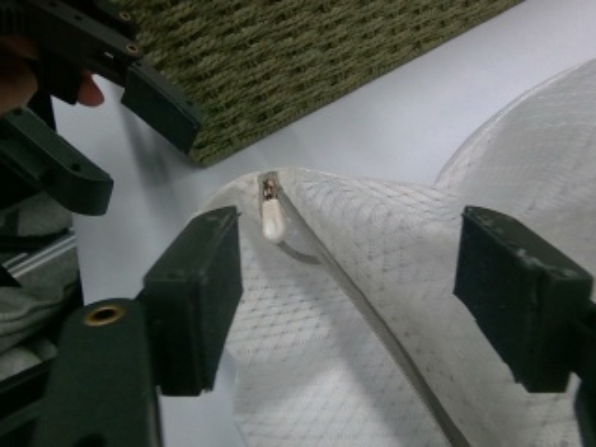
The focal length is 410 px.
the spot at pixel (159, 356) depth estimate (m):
0.074
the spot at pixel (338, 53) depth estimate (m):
0.269
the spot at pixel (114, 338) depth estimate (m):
0.063
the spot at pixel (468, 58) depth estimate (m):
0.284
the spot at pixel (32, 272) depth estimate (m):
1.153
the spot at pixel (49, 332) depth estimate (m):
0.291
